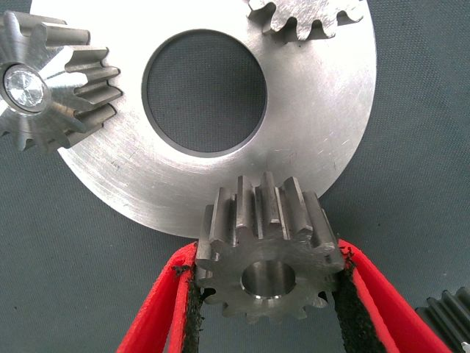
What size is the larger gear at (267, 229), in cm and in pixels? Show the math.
Real size ≈ 4.6 cm
Edge pixels: (264, 173), (273, 320)
Size in pixels = √((273 − 264)² + (320 − 173)²) = 147 px
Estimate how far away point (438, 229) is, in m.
0.15
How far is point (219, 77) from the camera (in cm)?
11.6
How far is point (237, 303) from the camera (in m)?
0.09
